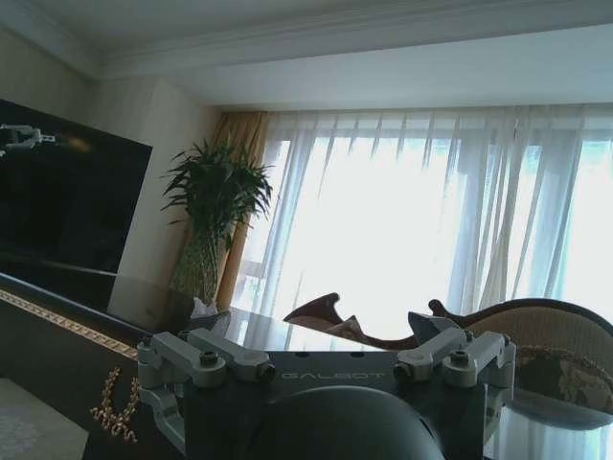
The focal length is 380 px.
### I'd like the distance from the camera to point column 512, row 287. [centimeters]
Looks like 224.2 centimeters.

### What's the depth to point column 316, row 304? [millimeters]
2133 millimeters or so.

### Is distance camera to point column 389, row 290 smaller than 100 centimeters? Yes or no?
No

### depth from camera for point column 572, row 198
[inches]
Looks like 87.6 inches.

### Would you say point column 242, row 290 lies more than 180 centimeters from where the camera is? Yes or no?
Yes

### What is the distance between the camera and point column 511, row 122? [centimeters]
Looks like 245.4 centimeters.

